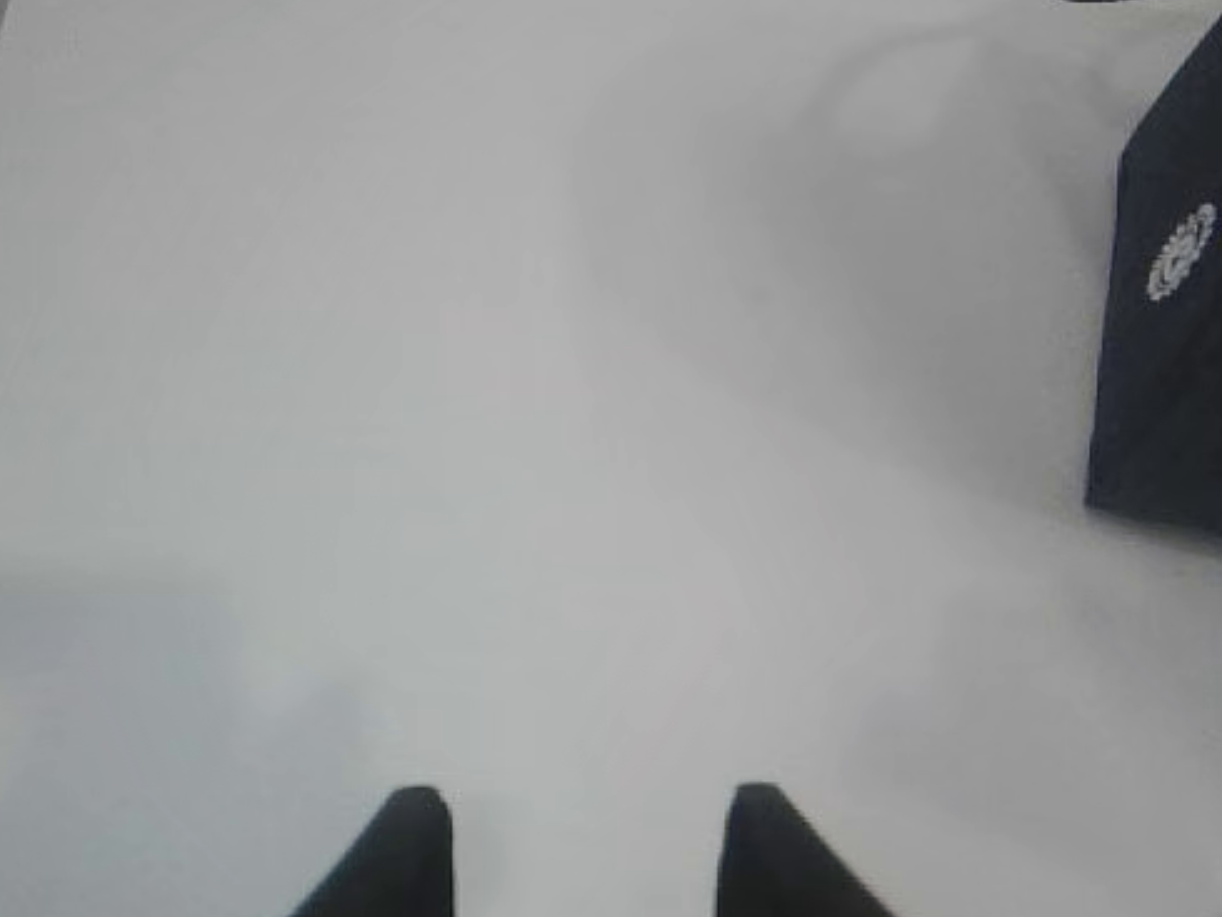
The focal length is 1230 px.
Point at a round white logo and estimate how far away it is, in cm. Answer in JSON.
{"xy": [1175, 263], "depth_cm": 41.8}
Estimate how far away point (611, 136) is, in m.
0.59
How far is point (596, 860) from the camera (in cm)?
38.4
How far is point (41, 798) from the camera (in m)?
0.40
